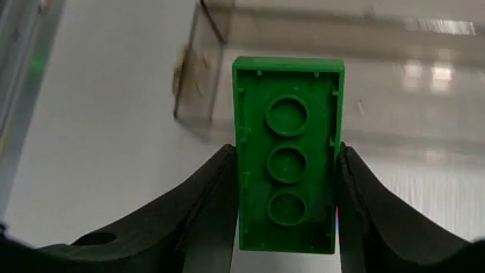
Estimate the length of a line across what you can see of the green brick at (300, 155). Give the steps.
True size ≈ 3.0 cm
Edges: (238, 152), (337, 157)
Size in pixels = √((337 - 238)² + (157 - 152)²) = 99 px
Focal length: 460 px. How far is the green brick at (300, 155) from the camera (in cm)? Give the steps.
Distance from the camera = focal length × true size / size in pixels = 460 × 3.0 / 99 = 13.9 cm
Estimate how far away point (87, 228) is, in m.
0.319
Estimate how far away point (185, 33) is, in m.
0.363
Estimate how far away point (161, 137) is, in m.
0.337
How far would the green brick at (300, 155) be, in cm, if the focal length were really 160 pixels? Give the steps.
Distance from the camera = focal length × true size / size in pixels = 160 × 3.0 / 99 = 4.8 cm
